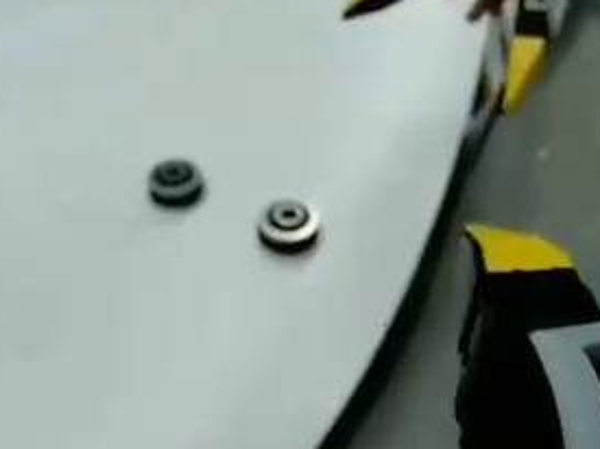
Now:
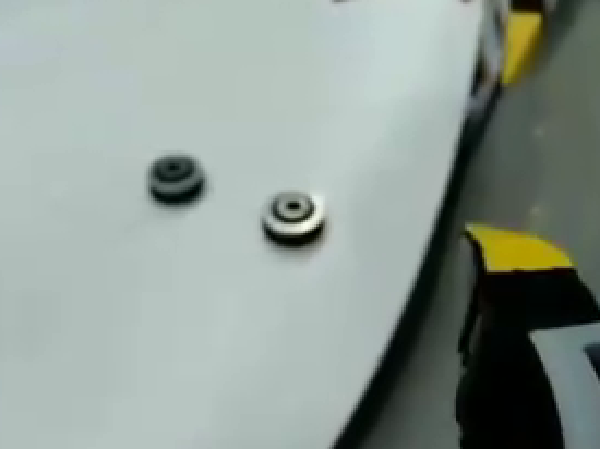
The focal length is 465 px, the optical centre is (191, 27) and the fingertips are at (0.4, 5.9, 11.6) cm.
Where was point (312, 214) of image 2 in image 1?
[306, 223]
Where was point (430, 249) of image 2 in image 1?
[424, 263]
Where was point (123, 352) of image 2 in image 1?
[117, 349]
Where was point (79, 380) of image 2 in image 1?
[73, 376]
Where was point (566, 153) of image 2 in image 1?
[564, 173]
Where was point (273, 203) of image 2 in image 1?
[269, 211]
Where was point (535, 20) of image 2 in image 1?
[539, 44]
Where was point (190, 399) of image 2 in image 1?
[181, 397]
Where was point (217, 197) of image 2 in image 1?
[214, 202]
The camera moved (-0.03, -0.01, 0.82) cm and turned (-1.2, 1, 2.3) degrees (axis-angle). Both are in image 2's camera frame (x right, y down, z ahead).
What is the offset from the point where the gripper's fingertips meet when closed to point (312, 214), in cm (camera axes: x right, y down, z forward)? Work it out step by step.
Same point in image 1: (306, 223)
Lens distortion: too large to triangulate
Depth by eye ≈ 27.9 cm
Right of the camera ≈ 7.9 cm
Down from the camera ≈ 12.2 cm
From the fingertips = (right, down, depth) - fingertips = (7.9, 12.2, 27.9) - (0.4, 5.9, 11.6) = (7.5, 6.3, 16.3) cm
Would the fingertips close on that exact spot? no
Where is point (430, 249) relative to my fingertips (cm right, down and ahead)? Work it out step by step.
Same point in image 1: (424, 263)
Lens distortion: too large to triangulate
Depth by eye ≈ 26.7 cm
Right of the camera ≈ 16.7 cm
Down from the camera ≈ 15.6 cm
From the fingertips = (right, down, depth) - fingertips = (16.7, 15.6, 26.7) - (0.4, 5.9, 11.6) = (16.3, 9.7, 15.1) cm
Would the fingertips close on that exact spot? no
